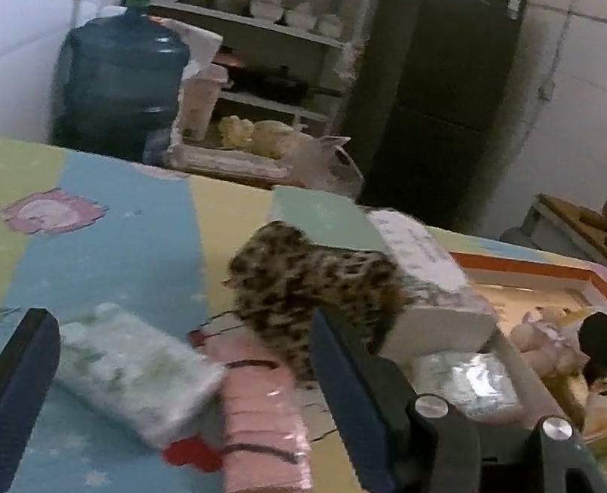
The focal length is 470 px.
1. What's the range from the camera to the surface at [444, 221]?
2.30 m
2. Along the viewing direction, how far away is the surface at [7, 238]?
0.28 m
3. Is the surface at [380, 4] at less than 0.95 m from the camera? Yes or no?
no
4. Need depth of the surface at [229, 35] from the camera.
1.99 m
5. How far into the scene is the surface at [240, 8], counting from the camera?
1.81 m
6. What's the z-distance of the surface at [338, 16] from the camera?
1.88 m
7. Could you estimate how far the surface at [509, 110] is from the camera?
2.16 m
